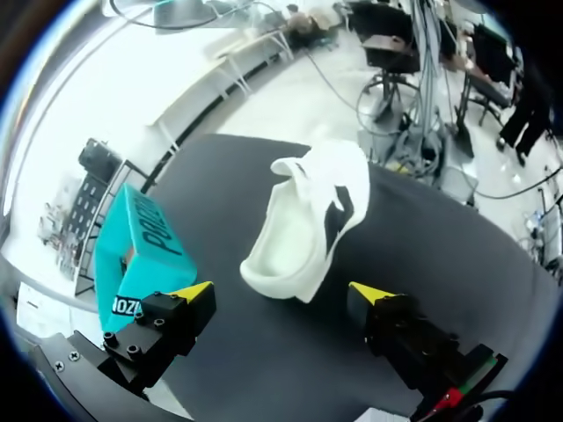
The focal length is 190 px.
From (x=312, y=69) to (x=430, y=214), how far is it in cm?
304.4

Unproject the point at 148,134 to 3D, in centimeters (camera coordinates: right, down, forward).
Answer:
(-199.4, -120.3, 203.8)

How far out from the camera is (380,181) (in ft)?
0.977

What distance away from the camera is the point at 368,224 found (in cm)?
27.6

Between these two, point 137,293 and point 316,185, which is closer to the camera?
point 316,185

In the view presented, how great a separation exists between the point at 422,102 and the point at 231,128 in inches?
82.55

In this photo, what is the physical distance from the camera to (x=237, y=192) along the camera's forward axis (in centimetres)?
42.1

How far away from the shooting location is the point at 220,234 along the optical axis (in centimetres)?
38.5

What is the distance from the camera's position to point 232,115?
2294 mm

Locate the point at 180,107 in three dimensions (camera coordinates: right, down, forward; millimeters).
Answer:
(-1606, -1711, 2254)

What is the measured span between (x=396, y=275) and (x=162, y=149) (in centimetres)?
314.7

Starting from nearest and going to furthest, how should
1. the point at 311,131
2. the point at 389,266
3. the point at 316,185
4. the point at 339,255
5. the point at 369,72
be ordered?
1. the point at 316,185
2. the point at 389,266
3. the point at 339,255
4. the point at 311,131
5. the point at 369,72

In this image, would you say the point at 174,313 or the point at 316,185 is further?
the point at 316,185

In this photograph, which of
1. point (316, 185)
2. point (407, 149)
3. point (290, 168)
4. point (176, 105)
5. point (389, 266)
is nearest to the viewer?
point (290, 168)

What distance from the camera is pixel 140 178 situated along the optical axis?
2.196 metres

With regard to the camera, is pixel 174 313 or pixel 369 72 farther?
pixel 369 72

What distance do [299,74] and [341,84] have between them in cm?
90.3

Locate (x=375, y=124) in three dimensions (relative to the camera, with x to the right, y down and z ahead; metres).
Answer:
(0.530, -0.522, 0.875)

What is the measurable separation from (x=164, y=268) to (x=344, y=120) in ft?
5.580

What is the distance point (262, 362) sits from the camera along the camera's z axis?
0.234 m

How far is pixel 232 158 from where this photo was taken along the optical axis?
49.1cm

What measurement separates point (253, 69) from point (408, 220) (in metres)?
4.002

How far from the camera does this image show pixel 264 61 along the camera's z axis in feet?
9.516
